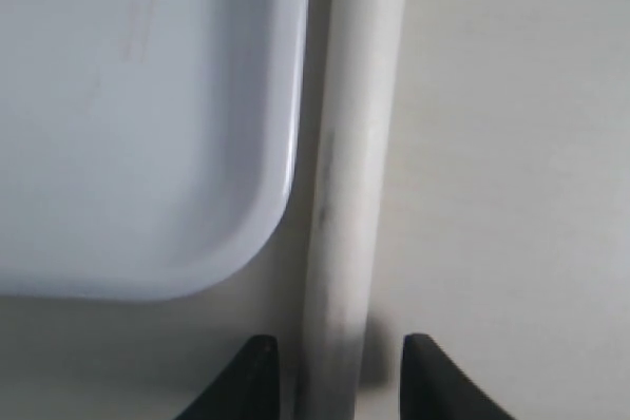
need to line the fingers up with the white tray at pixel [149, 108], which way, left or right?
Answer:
Left
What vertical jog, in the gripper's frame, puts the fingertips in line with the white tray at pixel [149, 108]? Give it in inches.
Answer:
Up by 2.3 inches
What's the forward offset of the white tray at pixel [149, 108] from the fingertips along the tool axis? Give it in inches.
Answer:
0.4 inches
